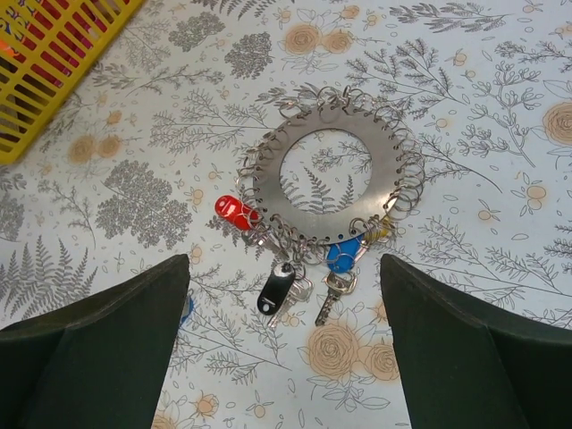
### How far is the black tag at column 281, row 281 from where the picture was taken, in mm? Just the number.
305

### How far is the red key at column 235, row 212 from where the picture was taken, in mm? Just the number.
333

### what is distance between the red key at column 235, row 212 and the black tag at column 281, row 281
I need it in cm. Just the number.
7.9

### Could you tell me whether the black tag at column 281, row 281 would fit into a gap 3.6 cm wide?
Yes.

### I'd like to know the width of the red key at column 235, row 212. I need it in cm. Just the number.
2.1

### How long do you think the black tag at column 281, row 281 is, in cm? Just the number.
4.8

